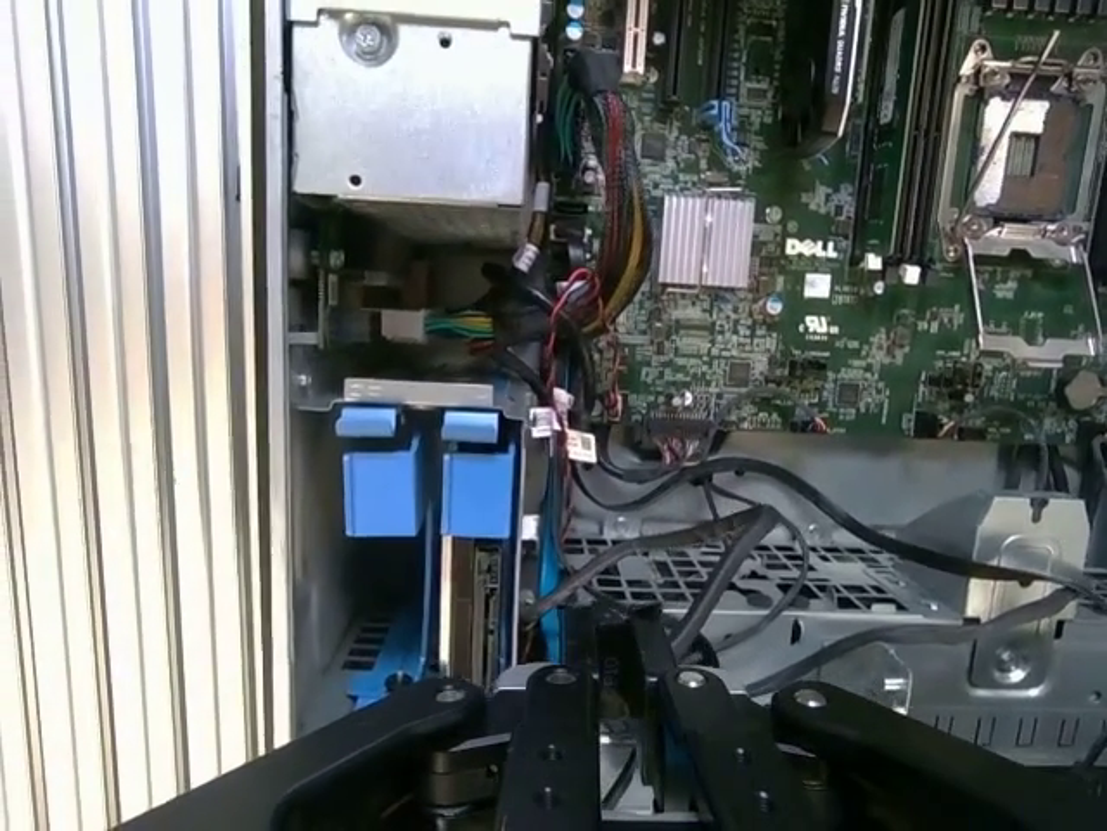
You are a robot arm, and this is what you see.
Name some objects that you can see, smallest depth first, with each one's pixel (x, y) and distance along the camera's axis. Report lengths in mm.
black cable: [1052, 605]; 251 mm
multicolored wire bundle: [467, 324]; 271 mm
blue flat cable: [549, 549]; 276 mm
black cable: [505, 360]; 285 mm
black RAM slot: [670, 87]; 310 mm
black RAM slot: [722, 25]; 311 mm
black RAM slot: [924, 134]; 322 mm
silver heatsink: [706, 239]; 325 mm
green motherboard: [855, 307]; 342 mm
black cable: [640, 475]; 342 mm
black cable: [1061, 483]; 365 mm
black cable: [1011, 466]; 373 mm

